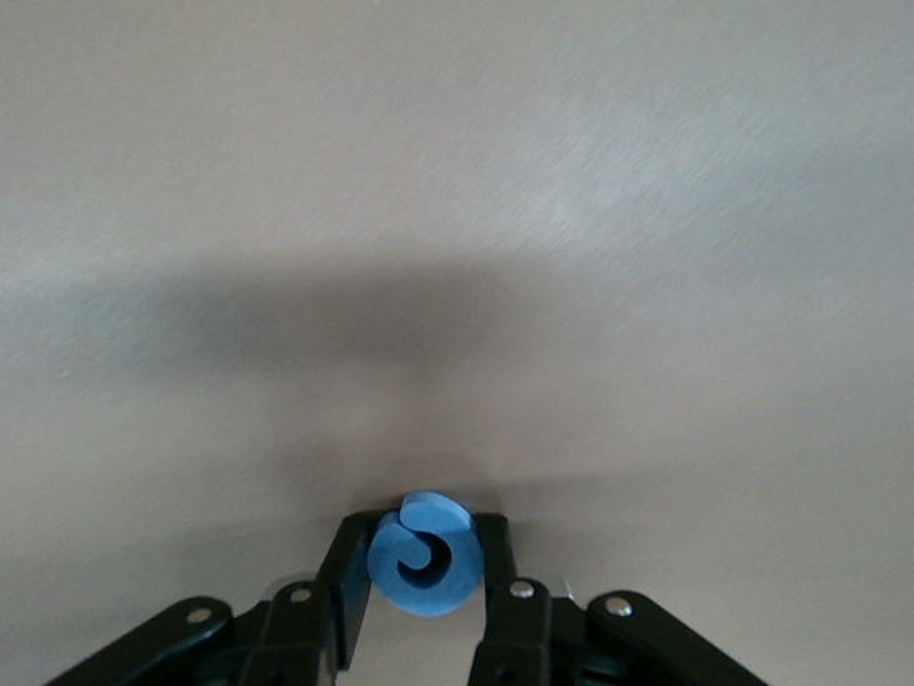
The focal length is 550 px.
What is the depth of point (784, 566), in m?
0.15
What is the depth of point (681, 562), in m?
0.15
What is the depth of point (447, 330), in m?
0.15
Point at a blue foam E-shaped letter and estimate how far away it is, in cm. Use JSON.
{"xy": [426, 550], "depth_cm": 14.6}
